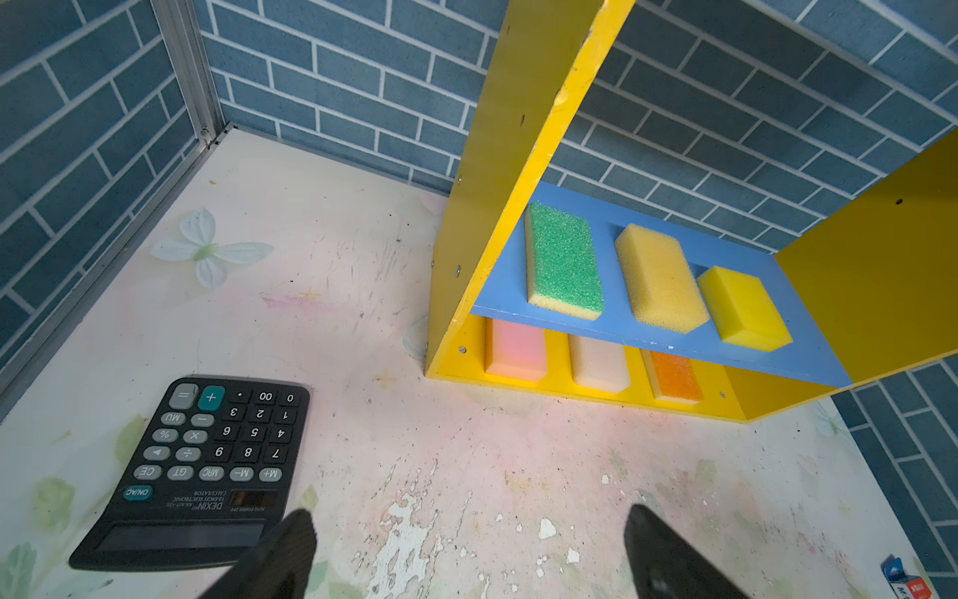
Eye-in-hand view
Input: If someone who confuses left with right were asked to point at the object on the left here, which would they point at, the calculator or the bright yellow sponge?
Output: the bright yellow sponge
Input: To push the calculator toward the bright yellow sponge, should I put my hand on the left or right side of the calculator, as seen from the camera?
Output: left
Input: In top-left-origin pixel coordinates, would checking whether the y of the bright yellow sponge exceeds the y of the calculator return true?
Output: no
